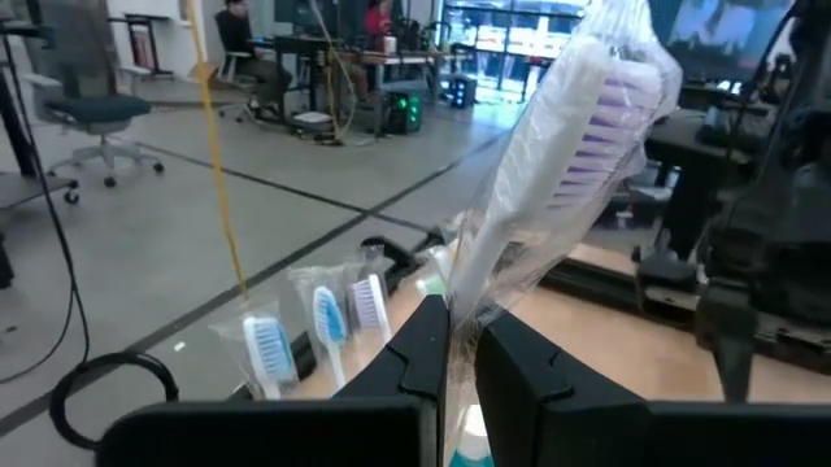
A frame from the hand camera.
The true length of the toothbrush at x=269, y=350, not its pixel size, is 0.032 m.
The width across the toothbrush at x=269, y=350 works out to 0.017 m.
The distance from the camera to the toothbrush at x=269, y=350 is 0.185 m.
